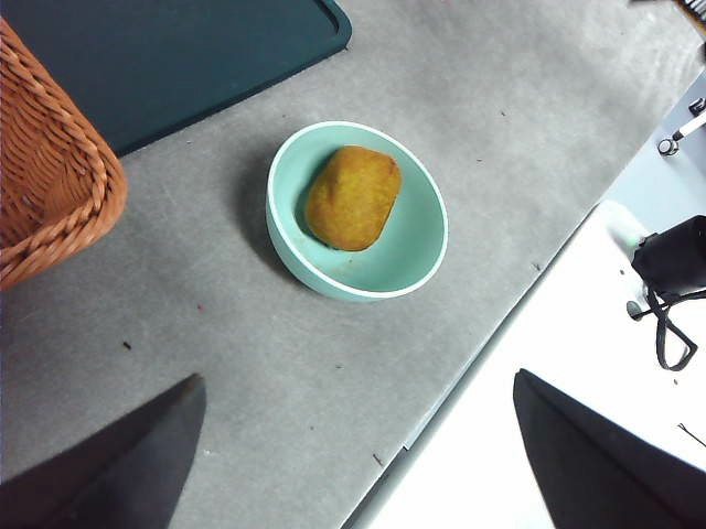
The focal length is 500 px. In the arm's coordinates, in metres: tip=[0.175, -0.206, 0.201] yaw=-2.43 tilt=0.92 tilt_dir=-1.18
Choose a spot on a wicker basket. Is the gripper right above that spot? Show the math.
Wicker basket: at (62, 179)
Going straight down, the gripper lands at: (238, 469)
Error right in the picture ≈ -0.108 m
Error up in the picture ≈ 0.124 m
Picture right, in the arm's axes = (cos(yaw), sin(yaw)) = (cos(-2.43), sin(-2.43)) = (-0.757, -0.653)
Picture up, in the arm's axes = (-sin(yaw), cos(yaw)) = (0.653, -0.757)
Move = error right * picture right + error up * picture up = -0.108 * (-0.757, -0.653) + 0.124 * (0.653, -0.757) = (0.163, -0.023) m
Goal = tip + move = (0.175, -0.206) + (0.163, -0.023) = (0.338, -0.229) m
Length of the move = sqrt(0.163^2 + (-0.023)^2) = 0.165 m
Lined up (within 0.02 m)? 0.165 >= 0.02, so no
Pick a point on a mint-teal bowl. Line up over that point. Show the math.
Mint-teal bowl: at (408, 252)
Going straight down, the gripper lands at: (238, 469)
Error right in the picture ≈ 0.094 m
Error up in the picture ≈ 0.137 m
Picture right, in the arm's axes = (cos(yaw), sin(yaw)) = (cos(-2.43), sin(-2.43)) = (-0.757, -0.653)
Picture up, in the arm's axes = (-sin(yaw), cos(yaw)) = (0.653, -0.757)
Move = error right * picture right + error up * picture up = 0.094 * (-0.757, -0.653) + 0.137 * (0.653, -0.757) = (0.018, -0.165) m
Goal = tip + move = (0.175, -0.206) + (0.018, -0.165) = (0.193, -0.371) m
Length of the move = sqrt(0.018^2 + (-0.165)^2) = 0.166 m
Already lined up (within 0.02 m)? 0.166 >= 0.02, so no
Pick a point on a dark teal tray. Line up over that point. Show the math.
Dark teal tray: at (146, 66)
Going straight down, the gripper lands at: (238, 469)
Error right in the picture ≈ -0.092 m
Error up in the picture ≈ 0.246 m
Picture right, in the arm's axes = (cos(yaw), sin(yaw)) = (cos(-2.43), sin(-2.43)) = (-0.757, -0.653)
Picture up, in the arm's axes = (-sin(yaw), cos(yaw)) = (0.653, -0.757)
Move = error right * picture right + error up * picture up = -0.092 * (-0.757, -0.653) + 0.246 * (0.653, -0.757) = (0.230, -0.126) m
Goal = tip + move = (0.175, -0.206) + (0.230, -0.126) = (0.405, -0.332) m
Length of the move = sqrt(0.230^2 + (-0.126)^2) = 0.262 m
Already lined up (within 0.02 m)? 0.262 >= 0.02, so no
